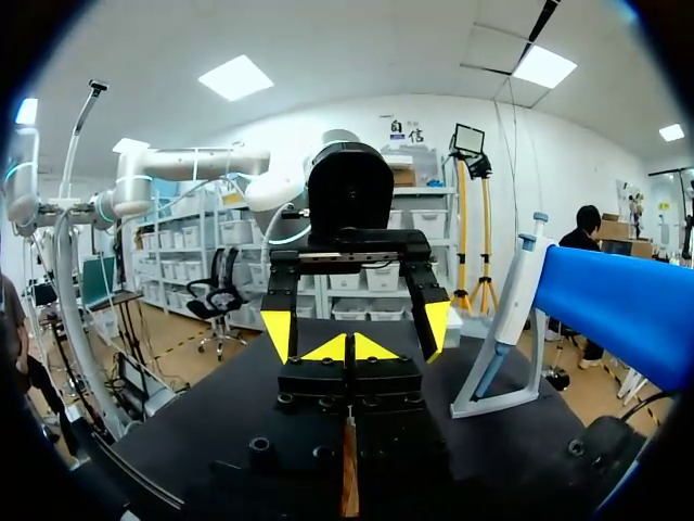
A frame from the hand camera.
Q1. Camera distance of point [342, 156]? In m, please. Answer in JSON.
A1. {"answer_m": 0.15}

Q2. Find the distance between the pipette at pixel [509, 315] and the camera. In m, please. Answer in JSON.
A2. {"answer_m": 0.19}

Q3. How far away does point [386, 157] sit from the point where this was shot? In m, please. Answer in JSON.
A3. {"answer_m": 1.83}

